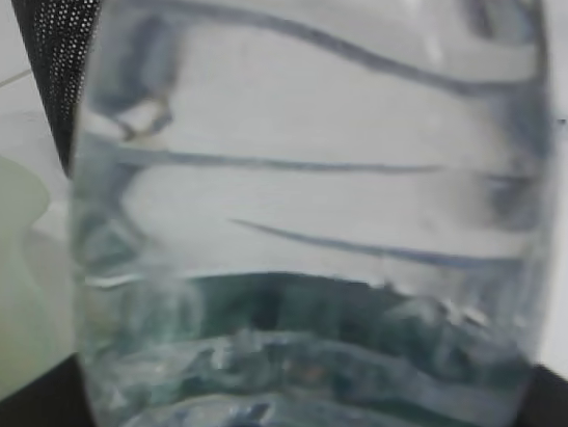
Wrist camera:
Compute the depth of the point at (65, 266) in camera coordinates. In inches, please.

Close to 8.5 inches.

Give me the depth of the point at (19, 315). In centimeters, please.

The point at (19, 315) sits about 19.6 centimeters away.

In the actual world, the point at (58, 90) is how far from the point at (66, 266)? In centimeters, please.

7.6 centimeters

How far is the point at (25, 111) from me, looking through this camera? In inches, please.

It's 12.1 inches away.

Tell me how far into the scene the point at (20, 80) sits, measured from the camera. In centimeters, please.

Approximately 33.8 centimeters.

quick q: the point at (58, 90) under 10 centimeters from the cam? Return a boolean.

False

